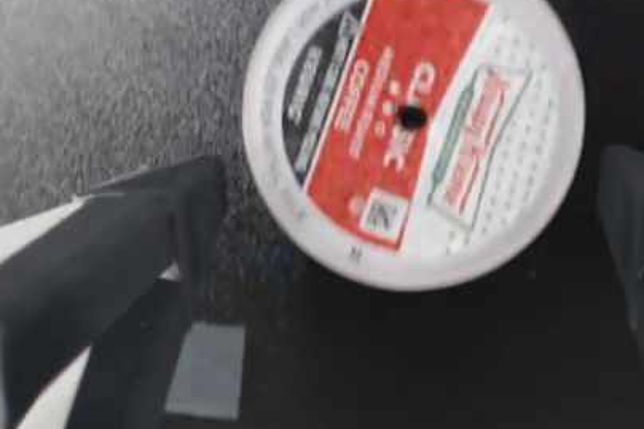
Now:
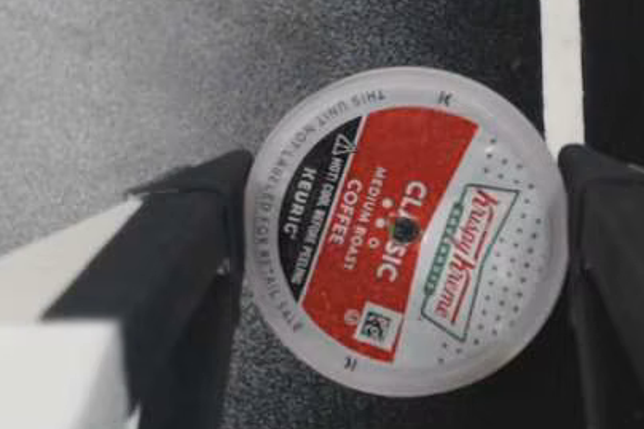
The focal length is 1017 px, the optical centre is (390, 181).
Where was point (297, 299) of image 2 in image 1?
moved
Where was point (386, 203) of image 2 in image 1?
moved
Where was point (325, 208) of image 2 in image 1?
moved
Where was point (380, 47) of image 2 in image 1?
hidden
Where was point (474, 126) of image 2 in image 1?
moved
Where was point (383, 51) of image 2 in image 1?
hidden
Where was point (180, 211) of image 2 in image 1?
on the gripper
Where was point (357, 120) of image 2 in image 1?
moved
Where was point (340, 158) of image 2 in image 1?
moved
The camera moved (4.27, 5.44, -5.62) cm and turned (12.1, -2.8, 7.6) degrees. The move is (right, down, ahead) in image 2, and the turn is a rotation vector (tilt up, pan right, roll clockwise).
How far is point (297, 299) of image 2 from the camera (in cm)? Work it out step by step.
Same point in image 1: it moved, so can't triangulate
Estimated depth ≈ 12.3 cm
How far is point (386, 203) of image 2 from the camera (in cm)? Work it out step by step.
Same point in image 1: it moved, so can't triangulate
Estimated depth ≈ 12.1 cm
